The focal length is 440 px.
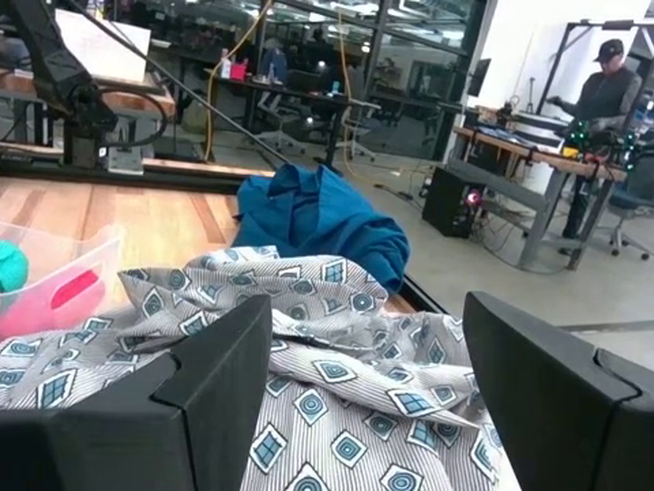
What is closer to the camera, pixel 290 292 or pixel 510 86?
pixel 290 292

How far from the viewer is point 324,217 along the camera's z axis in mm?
522

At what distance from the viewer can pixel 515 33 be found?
144.09 inches

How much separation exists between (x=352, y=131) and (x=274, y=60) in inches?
55.39

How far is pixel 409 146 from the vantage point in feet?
16.86

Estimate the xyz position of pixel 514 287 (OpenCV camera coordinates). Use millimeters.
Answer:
(1190, 264, 2805)

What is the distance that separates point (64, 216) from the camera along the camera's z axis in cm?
56.1

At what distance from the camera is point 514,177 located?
339.8 centimetres

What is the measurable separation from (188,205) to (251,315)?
62.3 centimetres

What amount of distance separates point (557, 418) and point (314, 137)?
492.4cm

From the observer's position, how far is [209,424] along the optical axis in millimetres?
66

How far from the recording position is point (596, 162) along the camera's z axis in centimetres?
301.8

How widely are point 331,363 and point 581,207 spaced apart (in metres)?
3.62

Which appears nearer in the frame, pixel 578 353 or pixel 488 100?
pixel 578 353

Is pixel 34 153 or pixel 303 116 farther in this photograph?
pixel 303 116

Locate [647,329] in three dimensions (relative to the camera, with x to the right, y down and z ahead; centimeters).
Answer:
(194.1, 50.7, 263.6)

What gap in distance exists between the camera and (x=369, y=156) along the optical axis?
5157 mm

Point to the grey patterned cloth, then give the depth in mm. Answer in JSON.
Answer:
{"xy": [311, 396], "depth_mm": 225}
